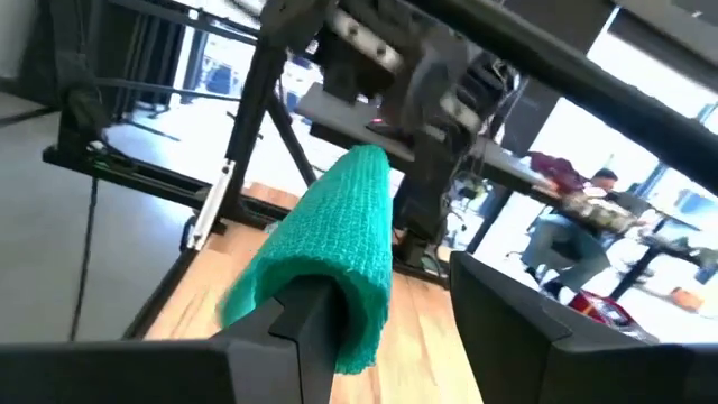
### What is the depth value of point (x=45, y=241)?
I'd estimate 135.4 cm.

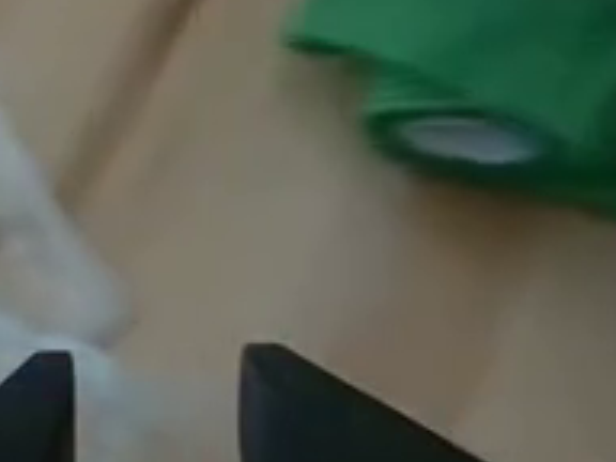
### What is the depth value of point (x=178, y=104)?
I'd estimate 24.8 cm.

